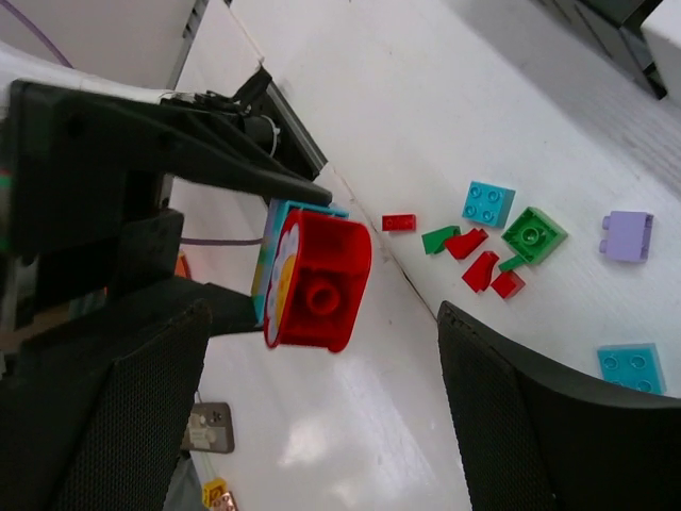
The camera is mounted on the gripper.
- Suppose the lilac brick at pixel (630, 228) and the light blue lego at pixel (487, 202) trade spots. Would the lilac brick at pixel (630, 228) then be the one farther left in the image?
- Yes
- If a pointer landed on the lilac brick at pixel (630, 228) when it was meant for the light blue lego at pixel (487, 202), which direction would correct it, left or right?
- Left
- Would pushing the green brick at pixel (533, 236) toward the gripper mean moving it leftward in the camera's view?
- Yes
